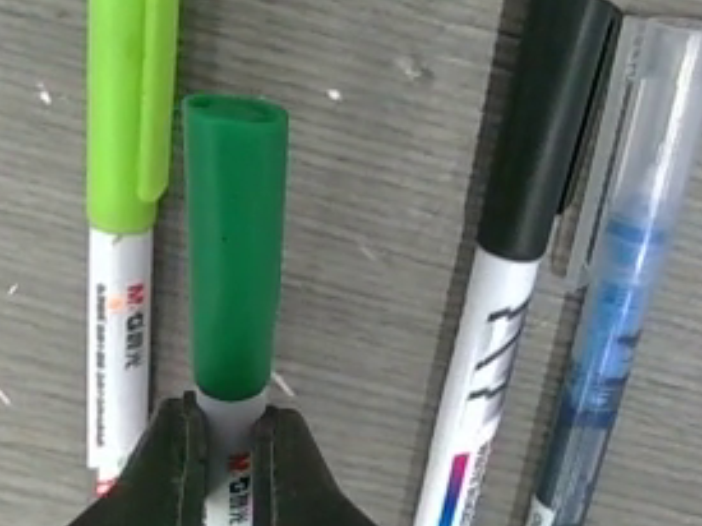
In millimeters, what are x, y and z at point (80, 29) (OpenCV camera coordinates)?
(-41, -35, 149)

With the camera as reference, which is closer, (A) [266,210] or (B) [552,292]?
(A) [266,210]

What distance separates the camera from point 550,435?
17.8 cm

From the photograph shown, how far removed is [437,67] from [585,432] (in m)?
0.07

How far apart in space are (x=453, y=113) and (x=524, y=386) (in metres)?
0.05

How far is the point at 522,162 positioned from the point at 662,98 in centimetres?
2.2

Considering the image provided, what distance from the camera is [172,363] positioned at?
0.17 m

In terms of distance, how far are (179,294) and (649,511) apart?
0.317ft

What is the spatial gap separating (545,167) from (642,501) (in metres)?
0.07

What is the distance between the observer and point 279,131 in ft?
0.38

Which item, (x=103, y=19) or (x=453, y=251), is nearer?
(x=103, y=19)

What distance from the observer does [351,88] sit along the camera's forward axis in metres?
0.15

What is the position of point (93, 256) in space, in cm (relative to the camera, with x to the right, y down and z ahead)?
(-4.1, -0.1, 15.5)

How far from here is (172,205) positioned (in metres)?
0.16

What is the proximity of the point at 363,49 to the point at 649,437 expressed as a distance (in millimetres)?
87

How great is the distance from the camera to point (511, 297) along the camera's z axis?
161mm

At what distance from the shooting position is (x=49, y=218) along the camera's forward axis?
0.527 ft

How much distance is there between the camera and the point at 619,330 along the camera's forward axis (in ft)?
0.54

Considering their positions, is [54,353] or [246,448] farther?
[54,353]

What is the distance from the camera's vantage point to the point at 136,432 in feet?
0.55

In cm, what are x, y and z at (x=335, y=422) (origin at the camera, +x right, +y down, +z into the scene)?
(-0.3, 2.9, 17.9)
